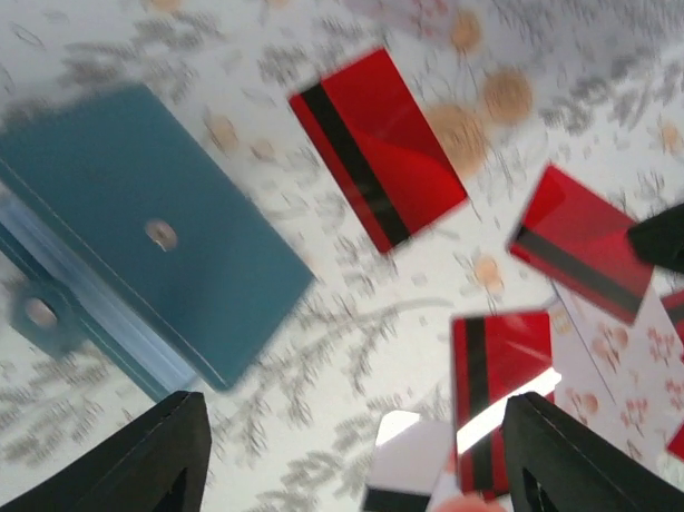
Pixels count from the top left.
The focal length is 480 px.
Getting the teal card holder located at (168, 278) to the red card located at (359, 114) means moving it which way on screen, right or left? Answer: right
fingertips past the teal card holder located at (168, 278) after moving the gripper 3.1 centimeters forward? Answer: No.
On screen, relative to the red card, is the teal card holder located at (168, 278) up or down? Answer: down
